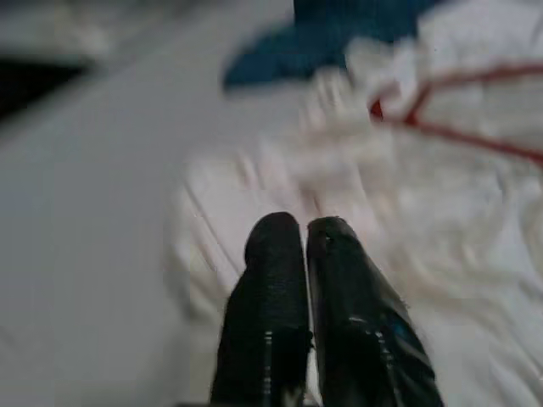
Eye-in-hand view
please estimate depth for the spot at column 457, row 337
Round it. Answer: Depth: 19 centimeters.
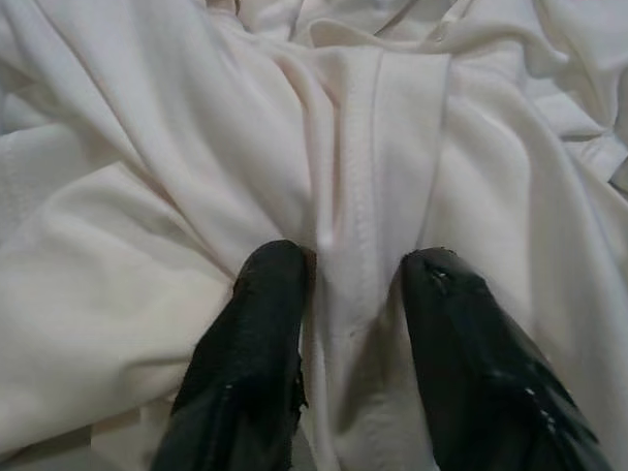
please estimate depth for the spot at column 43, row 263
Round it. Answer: Depth: 10 centimeters.
